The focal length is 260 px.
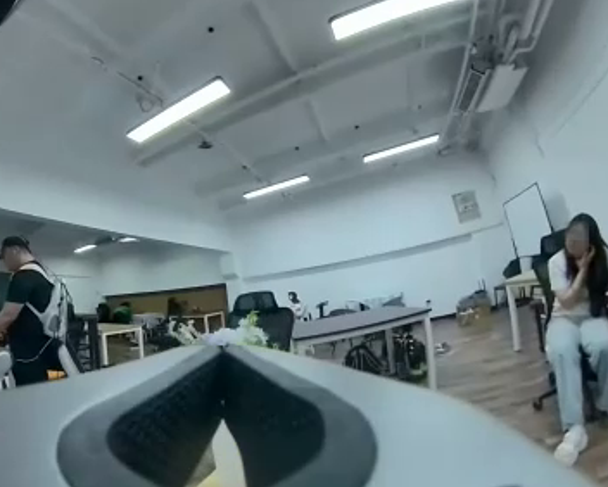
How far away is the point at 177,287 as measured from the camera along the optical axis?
5.520 metres

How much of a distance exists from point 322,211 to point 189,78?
3.650 m

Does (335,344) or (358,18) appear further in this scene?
(335,344)

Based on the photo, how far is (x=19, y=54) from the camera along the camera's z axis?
3.794ft

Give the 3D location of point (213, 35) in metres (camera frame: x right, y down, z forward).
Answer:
(-0.785, -2.107, 2.047)

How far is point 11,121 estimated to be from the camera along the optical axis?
1.551 metres

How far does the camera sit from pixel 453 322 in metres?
4.517

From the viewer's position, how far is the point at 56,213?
6.946 feet

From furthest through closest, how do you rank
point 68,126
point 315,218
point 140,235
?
point 315,218 > point 140,235 > point 68,126

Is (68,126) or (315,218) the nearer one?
(68,126)

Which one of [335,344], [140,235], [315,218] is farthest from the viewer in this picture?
[315,218]

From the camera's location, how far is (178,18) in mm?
1740

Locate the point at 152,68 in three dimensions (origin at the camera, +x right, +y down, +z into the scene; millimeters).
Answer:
(-1536, -1934, 2132)

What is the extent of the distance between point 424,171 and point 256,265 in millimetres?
3922

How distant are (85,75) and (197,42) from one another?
1.316 m

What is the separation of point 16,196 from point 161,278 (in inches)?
160.63

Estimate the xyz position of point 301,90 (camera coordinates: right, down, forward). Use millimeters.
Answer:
(49, -1798, 2852)

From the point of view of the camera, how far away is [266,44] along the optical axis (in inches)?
92.10

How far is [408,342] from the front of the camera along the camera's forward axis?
8.780 feet

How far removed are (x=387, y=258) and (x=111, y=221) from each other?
4.816 m

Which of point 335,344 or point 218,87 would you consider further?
point 335,344

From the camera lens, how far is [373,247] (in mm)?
5206

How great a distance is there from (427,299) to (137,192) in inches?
214.22
